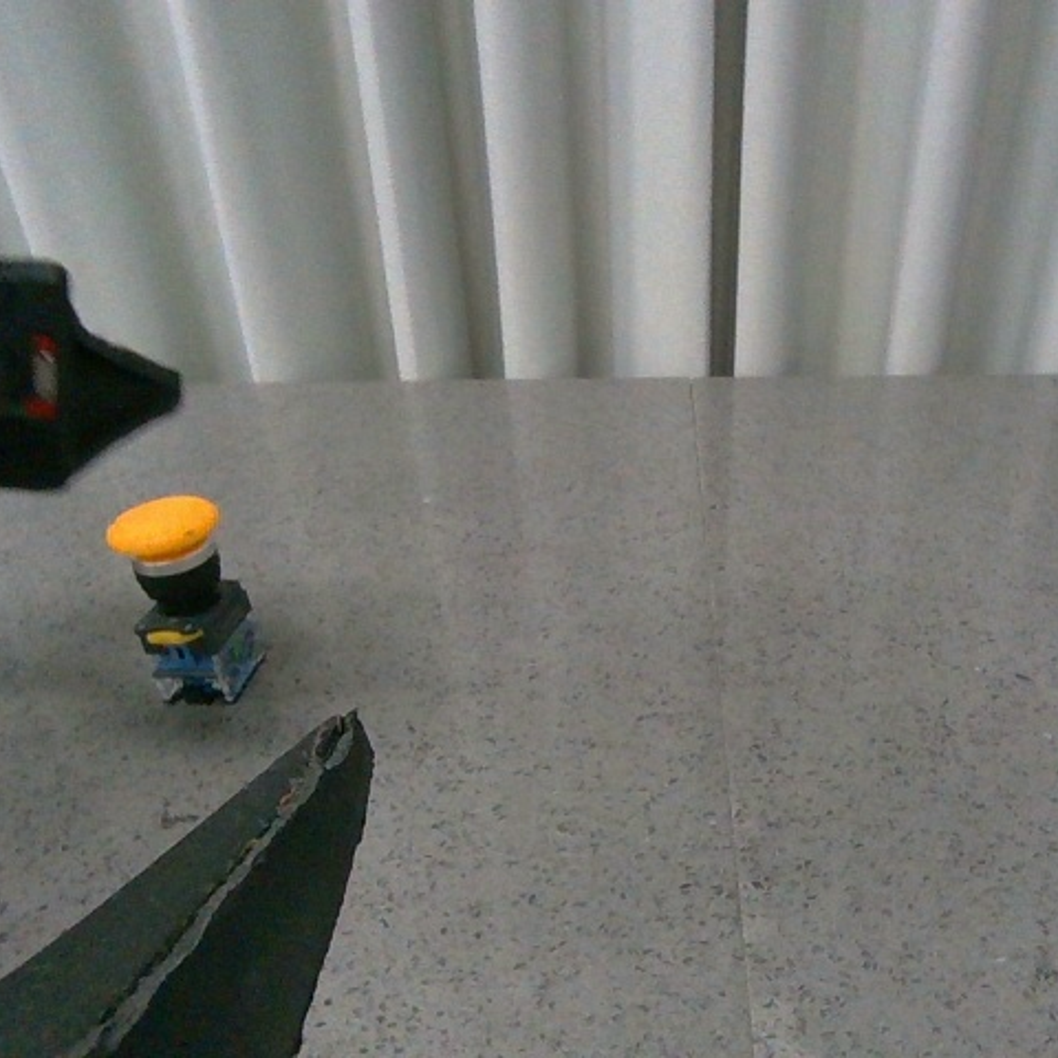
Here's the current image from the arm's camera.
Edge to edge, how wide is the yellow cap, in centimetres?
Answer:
about 3.6 cm
